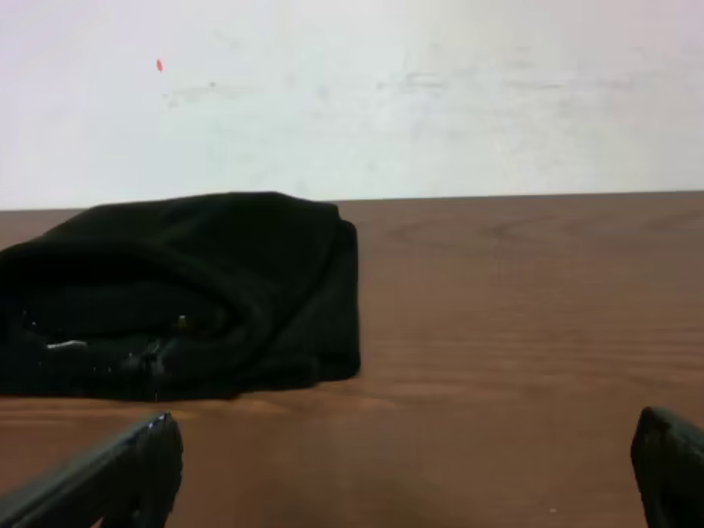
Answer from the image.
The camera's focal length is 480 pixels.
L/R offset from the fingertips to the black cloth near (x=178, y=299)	Left: 15.5cm
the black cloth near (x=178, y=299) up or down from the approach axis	Down
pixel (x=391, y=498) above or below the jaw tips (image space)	Below
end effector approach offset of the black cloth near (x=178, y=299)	21.7cm
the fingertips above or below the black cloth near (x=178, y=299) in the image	Below
